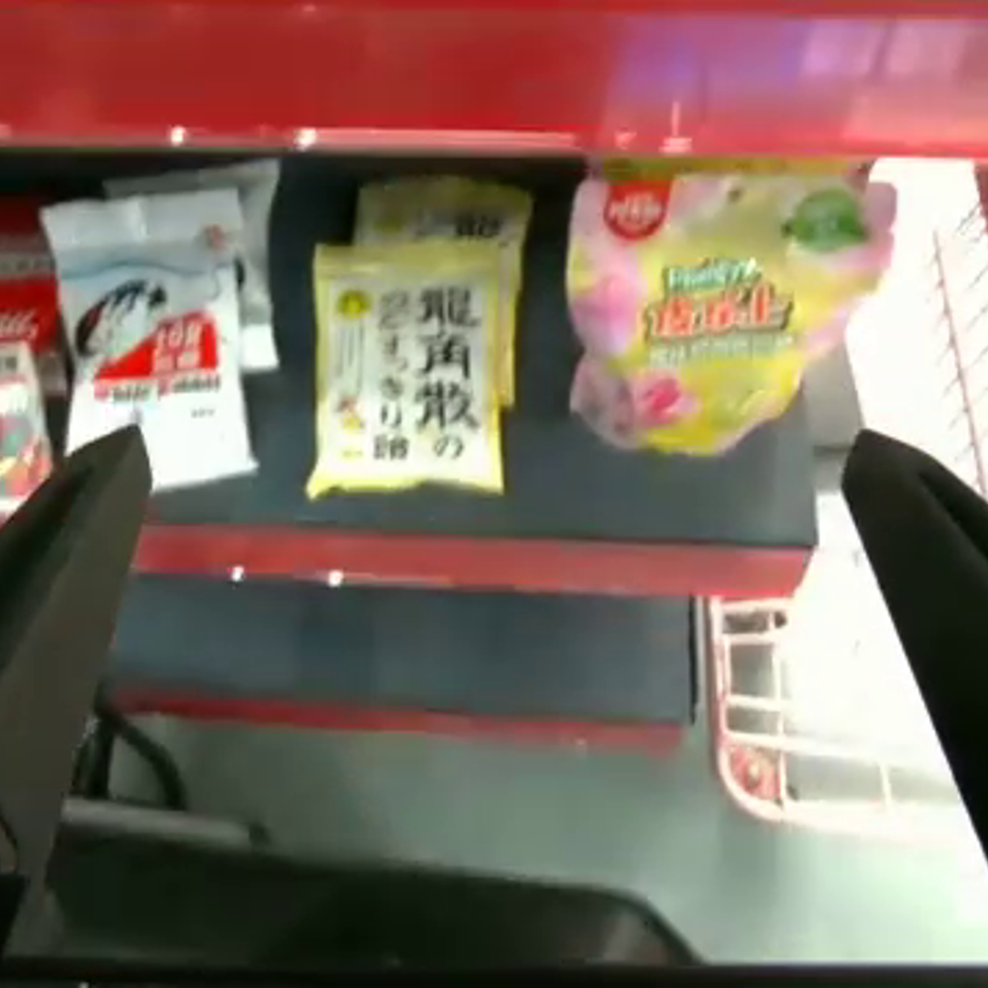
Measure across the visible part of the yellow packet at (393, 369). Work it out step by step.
True size ≈ 12.4 cm
Edges: (315, 368), (492, 371)
Apparent size = √((492 - 315)² + (371 - 368)²) = 177 px
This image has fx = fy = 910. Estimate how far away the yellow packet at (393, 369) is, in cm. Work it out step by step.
Distance from the camera = focal length · true size / apparent size = 910 · 12.4 / 177 = 63.8 cm
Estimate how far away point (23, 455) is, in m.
0.626
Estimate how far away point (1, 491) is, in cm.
62.4
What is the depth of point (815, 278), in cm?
49.2
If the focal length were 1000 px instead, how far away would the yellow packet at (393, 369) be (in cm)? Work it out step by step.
Distance from the camera = focal length · true size / apparent size = 1000 · 12.4 / 177 = 70.1 cm
